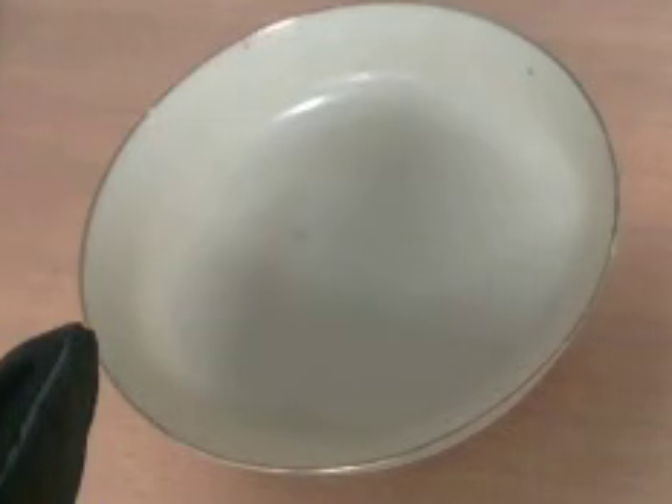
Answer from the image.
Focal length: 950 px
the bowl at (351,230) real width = 13.3 centimeters
